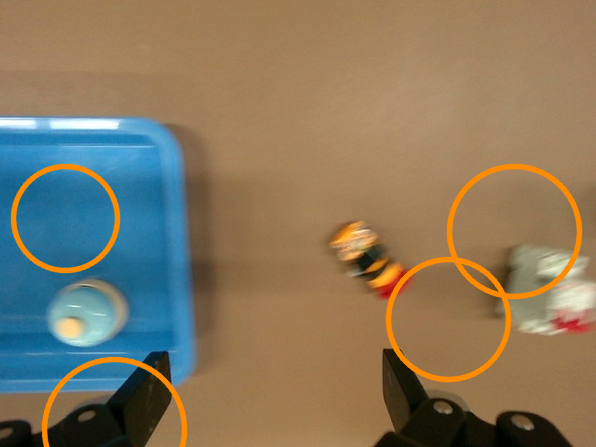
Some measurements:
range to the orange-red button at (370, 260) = 338 millimeters.
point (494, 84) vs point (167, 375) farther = Point (494, 84).
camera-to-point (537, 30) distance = 327 millimeters.
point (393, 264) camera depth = 344 millimeters.
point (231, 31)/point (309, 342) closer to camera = Point (231, 31).
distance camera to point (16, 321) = 369 millimeters.
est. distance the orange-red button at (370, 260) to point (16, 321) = 367 millimeters.
